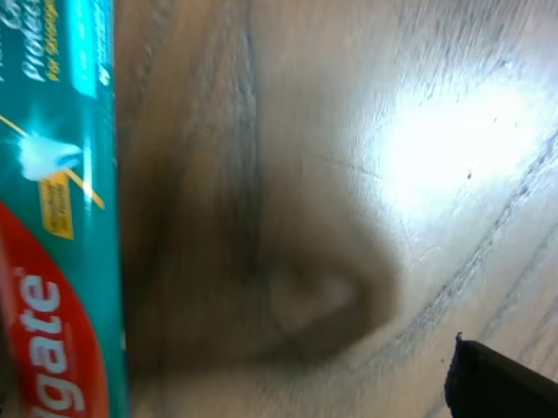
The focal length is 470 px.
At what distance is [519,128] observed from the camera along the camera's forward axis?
10.7cm

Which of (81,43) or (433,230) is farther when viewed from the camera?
(433,230)

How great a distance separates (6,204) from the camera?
7.3 centimetres

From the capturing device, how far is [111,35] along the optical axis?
0.257 feet

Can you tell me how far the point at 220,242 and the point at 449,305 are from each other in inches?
2.28

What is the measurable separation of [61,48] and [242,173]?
0.139 feet

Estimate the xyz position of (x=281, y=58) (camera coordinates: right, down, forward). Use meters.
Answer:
(0.000, -0.029, 0.092)

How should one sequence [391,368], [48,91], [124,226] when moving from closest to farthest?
[48,91], [124,226], [391,368]

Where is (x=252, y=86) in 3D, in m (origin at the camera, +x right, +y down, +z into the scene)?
(-0.006, -0.024, 0.092)

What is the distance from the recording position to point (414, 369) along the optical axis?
0.404ft

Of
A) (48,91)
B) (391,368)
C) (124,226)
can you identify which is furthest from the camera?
(391,368)

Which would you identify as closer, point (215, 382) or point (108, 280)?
point (108, 280)

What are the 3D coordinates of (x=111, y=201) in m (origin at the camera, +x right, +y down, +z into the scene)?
(-0.030, -0.001, 0.081)

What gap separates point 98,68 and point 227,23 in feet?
0.088

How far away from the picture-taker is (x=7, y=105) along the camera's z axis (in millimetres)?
71

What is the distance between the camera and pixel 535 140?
108 millimetres

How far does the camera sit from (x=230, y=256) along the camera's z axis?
4.06 inches

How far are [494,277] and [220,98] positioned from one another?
0.077 m

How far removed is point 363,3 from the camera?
0.091m

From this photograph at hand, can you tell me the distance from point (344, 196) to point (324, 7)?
3.8cm

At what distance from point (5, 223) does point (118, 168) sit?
0.082ft

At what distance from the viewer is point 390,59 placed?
0.315ft

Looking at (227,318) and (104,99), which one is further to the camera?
(227,318)
